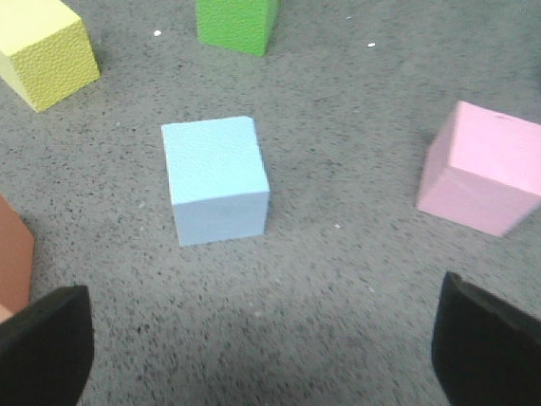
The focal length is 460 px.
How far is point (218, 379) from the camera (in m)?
0.28
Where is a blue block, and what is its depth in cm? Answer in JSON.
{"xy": [218, 184], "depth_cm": 27.8}
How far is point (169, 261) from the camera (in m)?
0.32
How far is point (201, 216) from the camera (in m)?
0.29
